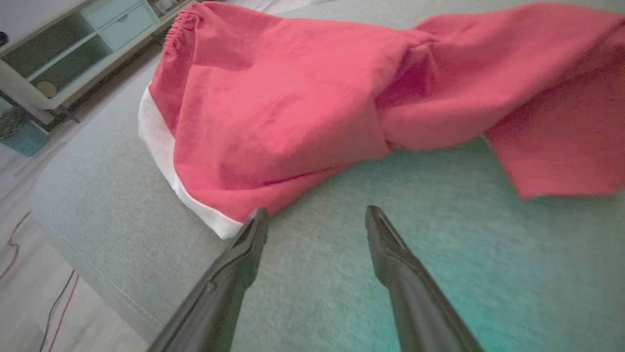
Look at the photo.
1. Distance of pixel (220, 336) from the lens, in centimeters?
6.2 cm.
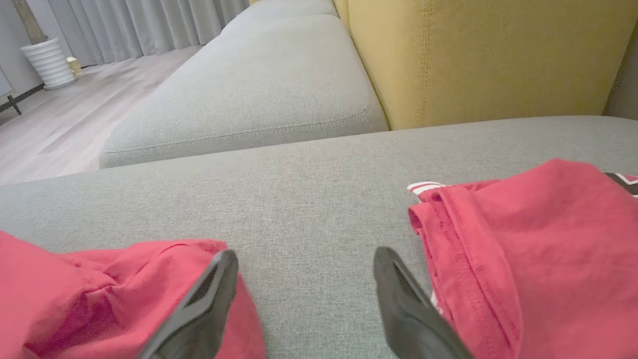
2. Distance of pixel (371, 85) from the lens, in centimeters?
74.6 cm.
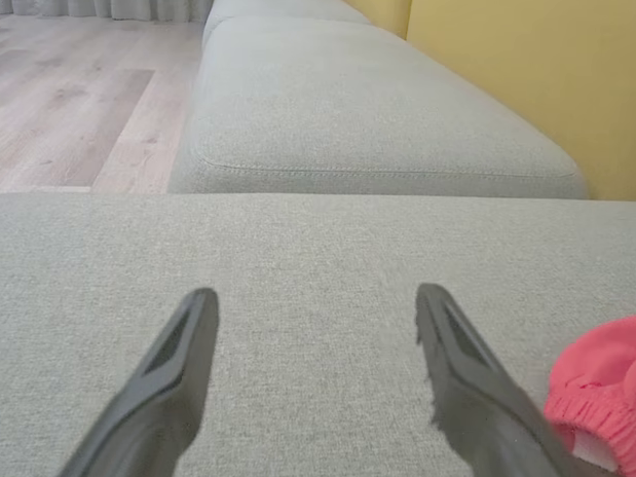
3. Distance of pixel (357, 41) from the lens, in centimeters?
117.4 cm.
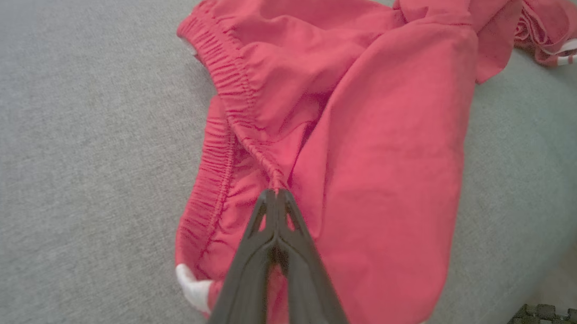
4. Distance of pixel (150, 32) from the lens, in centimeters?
20.8 cm.
